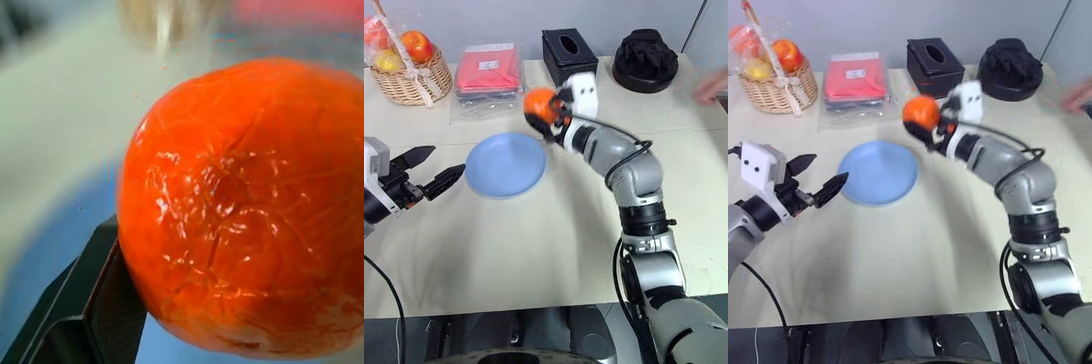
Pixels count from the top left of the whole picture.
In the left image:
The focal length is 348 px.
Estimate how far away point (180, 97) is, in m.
0.070
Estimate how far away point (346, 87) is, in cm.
6.5
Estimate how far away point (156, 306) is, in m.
0.066
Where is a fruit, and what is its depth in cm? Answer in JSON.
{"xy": [274, 209], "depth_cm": 5.8}
